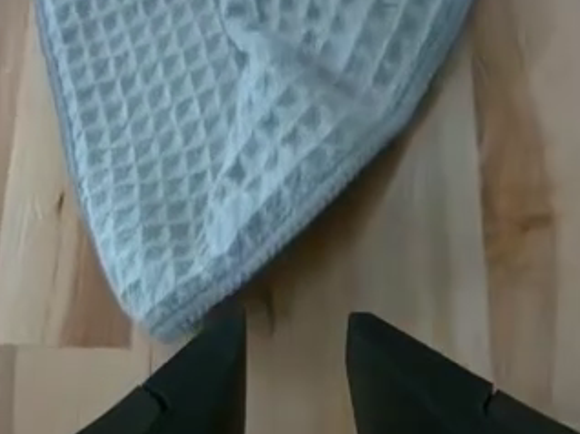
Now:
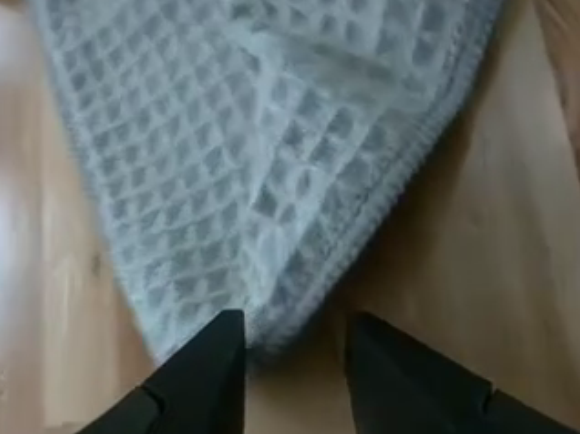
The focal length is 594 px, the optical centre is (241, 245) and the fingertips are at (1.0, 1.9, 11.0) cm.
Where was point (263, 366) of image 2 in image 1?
[210, 303]
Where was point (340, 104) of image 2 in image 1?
[312, 102]
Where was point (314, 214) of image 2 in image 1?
[278, 185]
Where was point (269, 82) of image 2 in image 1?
[255, 74]
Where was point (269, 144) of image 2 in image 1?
[246, 124]
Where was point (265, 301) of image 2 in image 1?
[223, 252]
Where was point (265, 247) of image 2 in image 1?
[231, 206]
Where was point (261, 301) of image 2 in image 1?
[219, 252]
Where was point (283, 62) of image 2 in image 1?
[270, 60]
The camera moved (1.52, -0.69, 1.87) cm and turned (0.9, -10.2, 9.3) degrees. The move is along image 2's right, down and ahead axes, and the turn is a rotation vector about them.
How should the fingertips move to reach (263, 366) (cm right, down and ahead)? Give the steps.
Same point in image 1: (210, 303)
Lens distortion: small
Without the rotation = (210, 303) rotated by (-0.9, 10.2, -9.3) degrees = (326, 309)
Shift in x = 326 - 263 = 63 px
Pixels from centre = 326 - 241 = 85 px
Depth = (focal length · move right - pixels from centre · move ahead) / shift = (594 · 1.52 - 85 · 1.87) / 63 = (902.88 - 158.95) / 63 = 743.93 / 63 = 11.8 cm
Right of the camera = (x - centre x) · depth / focal length = (263 - 241) · 11.8 / 594 = 0.4 cm
Down from the camera = (y - centre y) · depth / focal length = (366 - 245) · 11.8 / 594 = 2.4 cm
From the fingertips = (right, down, depth) - fingertips = (0.4, 2.4, 11.8) - (1.0, 1.9, 11.0) = (-0.6, 0.5, 0.8) cm
Between the fingers? maybe
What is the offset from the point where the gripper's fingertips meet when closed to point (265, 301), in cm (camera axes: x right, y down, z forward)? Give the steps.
Same point in image 1: (223, 252)
Lens distortion: small
Without the rotation = (223, 252) rotated by (-0.9, 10.2, -9.3) degrees = (331, 256)
Shift in x = 331 - 265 = 66 px
Pixels from centre = 331 - 241 = 90 px
Depth = (focal length · move right - pixels from centre · move ahead) / shift = (594 · 1.52 - 90 · 1.87) / 66 = (902.88 - 168.3) / 66 = 734.58 / 66 = 11.1 cm
Right of the camera = (x - centre x) · depth / focal length = (265 - 241) · 11.1 / 594 = 0.4 cm
Down from the camera = (y - centre y) · depth / focal length = (301 - 245) · 11.1 / 594 = 1.0 cm
From the fingertips = (right, down, depth) - fingertips = (0.4, 1.0, 11.1) - (1.0, 1.9, 11.0) = (-0.6, -0.9, 0.1) cm
Between the fingers? yes
